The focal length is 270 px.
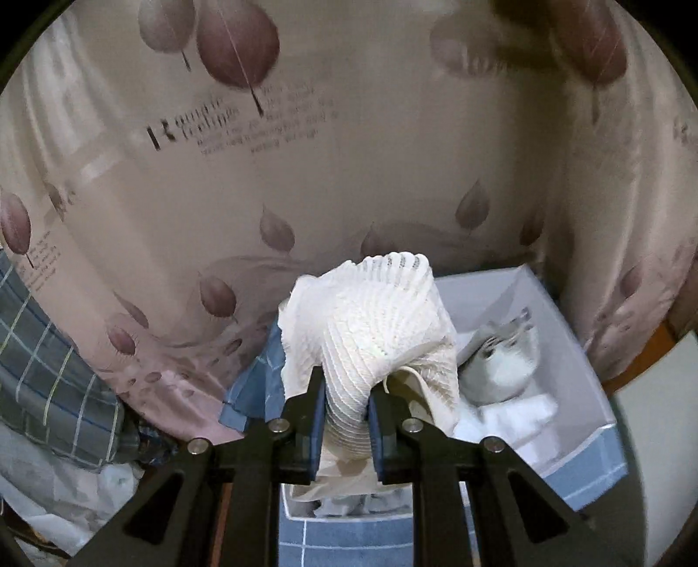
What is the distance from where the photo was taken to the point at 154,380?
486mm

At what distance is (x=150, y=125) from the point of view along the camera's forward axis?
22.0 centimetres

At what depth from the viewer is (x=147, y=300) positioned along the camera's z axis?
0.349m

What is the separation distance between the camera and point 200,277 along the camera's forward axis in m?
0.394

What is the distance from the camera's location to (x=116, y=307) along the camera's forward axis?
14.27 inches

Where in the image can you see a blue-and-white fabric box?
(585, 418)

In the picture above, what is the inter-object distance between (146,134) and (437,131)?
373 millimetres

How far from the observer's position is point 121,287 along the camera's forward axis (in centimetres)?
32.2

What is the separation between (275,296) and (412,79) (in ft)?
1.364

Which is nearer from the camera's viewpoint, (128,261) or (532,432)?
(532,432)

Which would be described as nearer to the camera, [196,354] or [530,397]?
[530,397]

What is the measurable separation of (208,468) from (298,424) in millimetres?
33

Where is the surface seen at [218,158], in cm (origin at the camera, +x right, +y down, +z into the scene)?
(-16.2, -18.1, 28.1)

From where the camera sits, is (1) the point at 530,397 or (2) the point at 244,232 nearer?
(1) the point at 530,397

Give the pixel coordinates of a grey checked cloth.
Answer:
[47,362]

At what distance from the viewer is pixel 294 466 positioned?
64 mm

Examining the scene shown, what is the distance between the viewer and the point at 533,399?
219 millimetres

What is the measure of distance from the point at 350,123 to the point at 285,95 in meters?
0.082

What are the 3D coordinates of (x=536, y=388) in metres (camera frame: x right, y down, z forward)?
(0.254, 0.117, 0.275)

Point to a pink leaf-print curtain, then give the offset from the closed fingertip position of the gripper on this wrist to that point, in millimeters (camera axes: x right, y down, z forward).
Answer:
(305, 152), offset (-49, -214, 159)
